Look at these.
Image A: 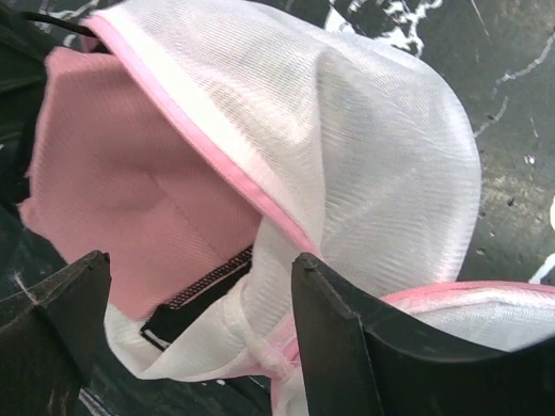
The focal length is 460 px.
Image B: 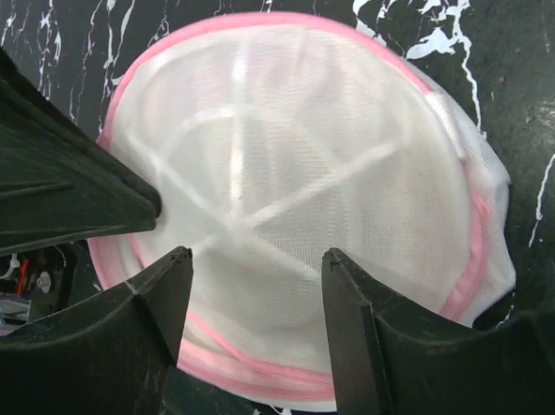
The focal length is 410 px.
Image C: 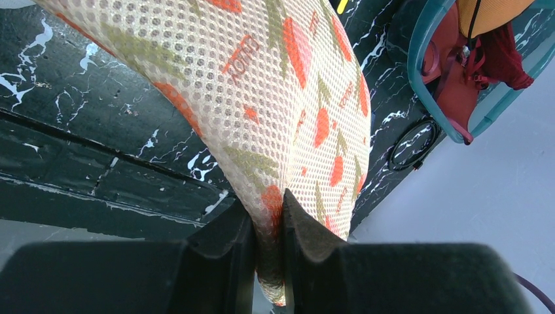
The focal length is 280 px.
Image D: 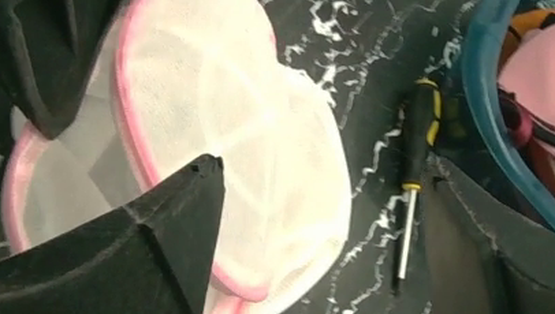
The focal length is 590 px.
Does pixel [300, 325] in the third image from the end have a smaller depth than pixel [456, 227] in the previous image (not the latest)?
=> yes
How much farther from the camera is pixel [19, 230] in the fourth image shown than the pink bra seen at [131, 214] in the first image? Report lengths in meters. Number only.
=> 0.039
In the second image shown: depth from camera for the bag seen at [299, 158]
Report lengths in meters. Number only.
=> 0.144
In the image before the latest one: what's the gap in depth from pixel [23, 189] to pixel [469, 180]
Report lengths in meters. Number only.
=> 0.370
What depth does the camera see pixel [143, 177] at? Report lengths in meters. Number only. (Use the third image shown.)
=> 0.365
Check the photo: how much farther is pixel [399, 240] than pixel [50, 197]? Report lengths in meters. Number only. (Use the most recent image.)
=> 0.165
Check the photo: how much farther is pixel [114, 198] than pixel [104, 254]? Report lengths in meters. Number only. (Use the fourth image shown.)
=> 0.166
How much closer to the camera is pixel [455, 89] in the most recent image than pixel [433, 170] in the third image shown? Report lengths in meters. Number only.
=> 0.279
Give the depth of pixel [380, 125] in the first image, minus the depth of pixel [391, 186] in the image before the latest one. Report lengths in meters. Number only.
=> -0.541
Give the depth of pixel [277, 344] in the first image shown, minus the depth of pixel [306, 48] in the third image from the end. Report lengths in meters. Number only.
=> 0.049
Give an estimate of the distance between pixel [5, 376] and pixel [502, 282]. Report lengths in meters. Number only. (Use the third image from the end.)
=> 0.147
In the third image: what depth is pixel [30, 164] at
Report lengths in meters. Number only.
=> 0.291
